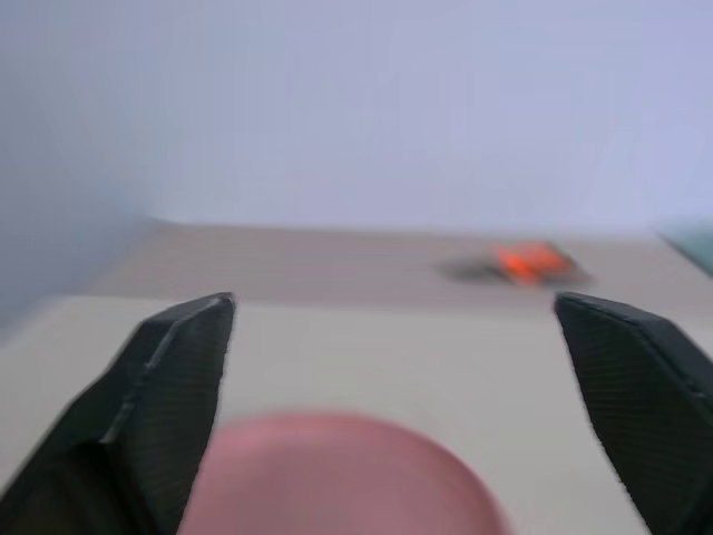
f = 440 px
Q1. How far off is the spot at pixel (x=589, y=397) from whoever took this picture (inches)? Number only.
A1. 3.4

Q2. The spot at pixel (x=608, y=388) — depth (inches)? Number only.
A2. 3.1

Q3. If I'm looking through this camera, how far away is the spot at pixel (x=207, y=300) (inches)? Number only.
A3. 3.7

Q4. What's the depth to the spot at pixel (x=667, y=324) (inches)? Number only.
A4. 2.9

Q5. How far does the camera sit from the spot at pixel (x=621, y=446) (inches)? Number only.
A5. 3.0

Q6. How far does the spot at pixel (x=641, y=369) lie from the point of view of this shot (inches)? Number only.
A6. 2.8

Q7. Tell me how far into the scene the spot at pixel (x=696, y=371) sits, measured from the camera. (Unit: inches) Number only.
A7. 2.5

